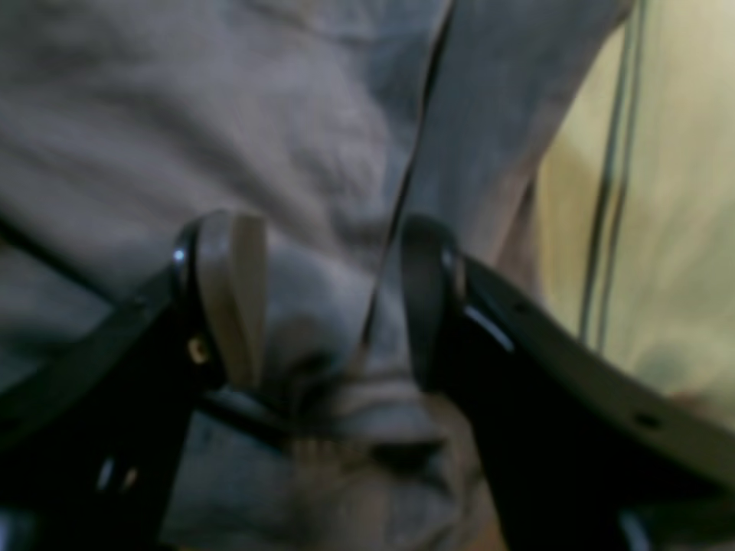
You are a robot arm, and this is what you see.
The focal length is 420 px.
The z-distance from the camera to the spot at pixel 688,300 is 18.2 centimetres.
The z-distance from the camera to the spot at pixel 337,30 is 16.9 centimetres.
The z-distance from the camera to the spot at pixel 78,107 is 14.5 centimetres.
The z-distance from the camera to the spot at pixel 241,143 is 15.1 centimetres.
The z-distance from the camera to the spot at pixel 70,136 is 14.2 centimetres.
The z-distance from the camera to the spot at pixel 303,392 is 12.3 centimetres.
